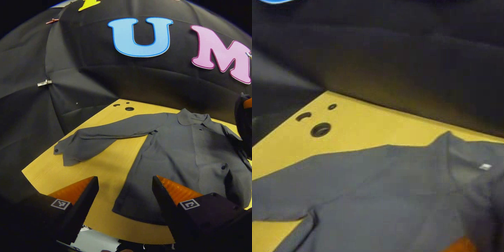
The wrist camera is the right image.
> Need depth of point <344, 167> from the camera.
Looks like 50.4 centimetres.
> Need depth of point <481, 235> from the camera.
Looks like 12.5 centimetres.
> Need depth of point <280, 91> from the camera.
Looks like 79.5 centimetres.
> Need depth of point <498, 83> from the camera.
Looks like 32.9 centimetres.
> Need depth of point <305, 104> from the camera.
Looks like 81.0 centimetres.
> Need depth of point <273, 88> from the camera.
Looks like 79.1 centimetres.
